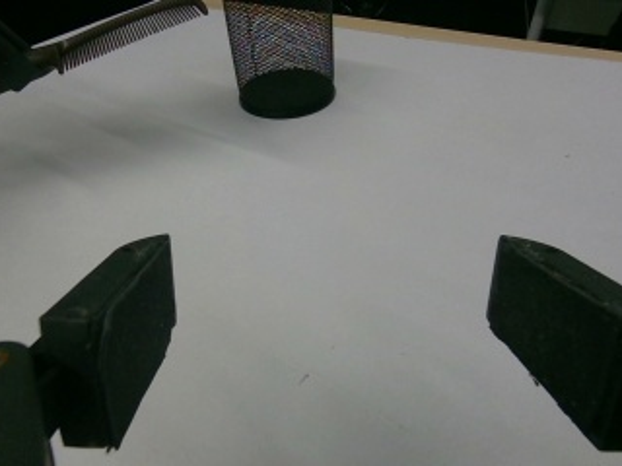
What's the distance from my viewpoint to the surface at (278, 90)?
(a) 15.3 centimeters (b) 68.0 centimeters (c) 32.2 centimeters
(c)
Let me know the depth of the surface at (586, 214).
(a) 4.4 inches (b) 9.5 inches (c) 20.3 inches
(b)
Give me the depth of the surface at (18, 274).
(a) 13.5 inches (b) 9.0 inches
(b)
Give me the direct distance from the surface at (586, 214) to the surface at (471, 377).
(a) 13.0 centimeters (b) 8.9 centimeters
(a)
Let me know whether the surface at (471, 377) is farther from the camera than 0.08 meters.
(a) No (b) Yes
(b)
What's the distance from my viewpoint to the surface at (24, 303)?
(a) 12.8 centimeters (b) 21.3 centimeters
(b)
